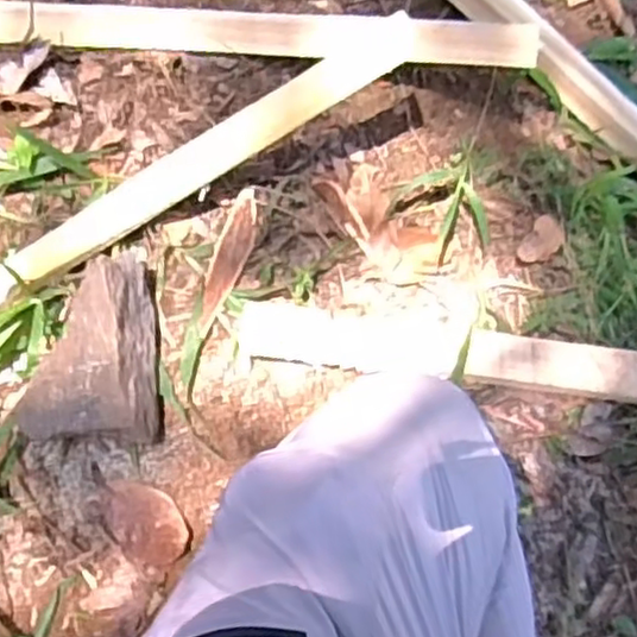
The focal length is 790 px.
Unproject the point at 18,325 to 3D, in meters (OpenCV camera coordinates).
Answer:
(-0.289, 0.007, 0.777)

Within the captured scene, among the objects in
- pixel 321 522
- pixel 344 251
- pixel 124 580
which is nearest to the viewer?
pixel 321 522

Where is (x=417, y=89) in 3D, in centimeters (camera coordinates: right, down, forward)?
(10.3, -23.6, 82.6)

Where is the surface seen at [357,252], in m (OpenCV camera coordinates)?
(0.040, -0.067, 0.808)

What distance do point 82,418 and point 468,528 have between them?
35.3 centimetres

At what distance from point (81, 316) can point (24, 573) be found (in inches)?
10.15

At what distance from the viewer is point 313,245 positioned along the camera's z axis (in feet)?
2.65

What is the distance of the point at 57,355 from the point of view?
71.7 centimetres

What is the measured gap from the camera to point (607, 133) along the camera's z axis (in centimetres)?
88.8

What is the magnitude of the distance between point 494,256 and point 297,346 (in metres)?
0.23

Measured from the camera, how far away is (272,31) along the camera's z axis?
0.79 metres

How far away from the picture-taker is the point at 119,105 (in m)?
0.82

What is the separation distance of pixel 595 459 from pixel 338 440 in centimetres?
36.5

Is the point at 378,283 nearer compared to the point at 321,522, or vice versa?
the point at 321,522

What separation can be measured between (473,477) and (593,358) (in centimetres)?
28.6

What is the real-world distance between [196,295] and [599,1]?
0.59 metres

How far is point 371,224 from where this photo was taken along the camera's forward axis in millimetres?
812

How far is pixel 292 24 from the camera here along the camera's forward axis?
0.78 metres

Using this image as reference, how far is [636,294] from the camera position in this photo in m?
0.85

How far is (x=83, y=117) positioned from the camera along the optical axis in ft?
2.69

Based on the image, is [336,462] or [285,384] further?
[285,384]

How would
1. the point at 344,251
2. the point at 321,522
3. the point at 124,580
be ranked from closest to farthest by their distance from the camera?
1. the point at 321,522
2. the point at 124,580
3. the point at 344,251

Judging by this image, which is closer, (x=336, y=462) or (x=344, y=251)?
(x=336, y=462)
